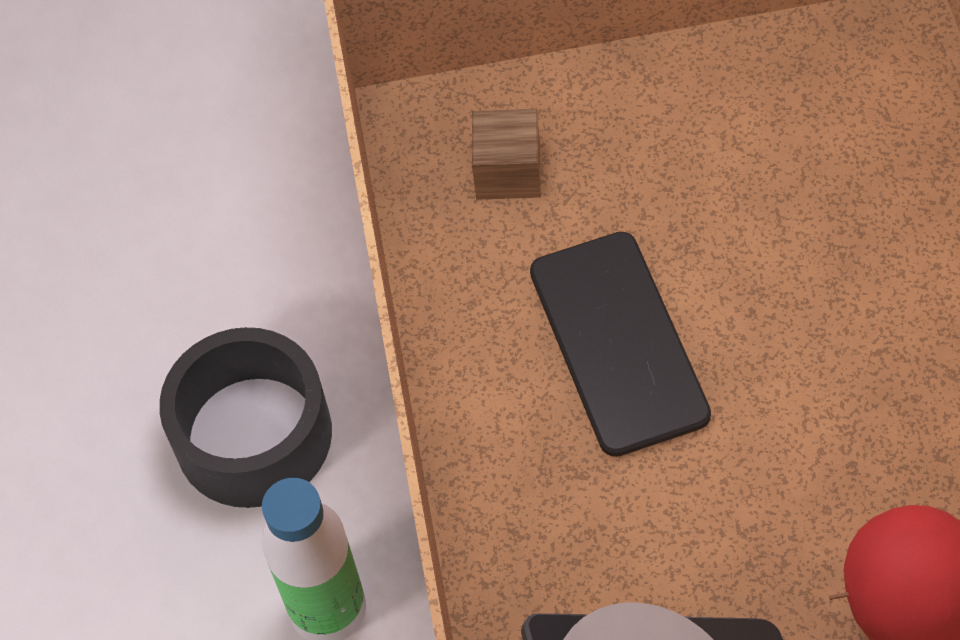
**Question:** Hey, which is nearer the camera, the block at (506, 154) or the bottle at (311, 562)?
**Answer:** The bottle.

**Question:** Tell me the distance from the viewpoint to the phone at (619, 344). Give it in metres.
**Answer:** 1.23 m.

**Question:** The spot at (624, 291) is less than 2 m from camera, true? Answer yes or no.
**Answer:** Yes.

**Question:** At what distance from the camera does the spot at (472, 466) appear in metres?
**Answer:** 1.21 m.

**Question:** What depth would a depth sensor at the camera report for the spot at (725, 110) in metres?
**Answer:** 1.32 m.

**Question:** Along the viewing direction, how far away is the spot at (879, 347) in metres?
**Answer:** 1.23 m.

**Question:** Tell me how far into the scene the spot at (898, 495) sits, measured from the camera. Give it in metres.
**Answer:** 1.18 m.

**Question:** How much more remote from the camera is the spot at (833, 12) than the spot at (459, 635) in metres?
**Answer:** 0.19 m.

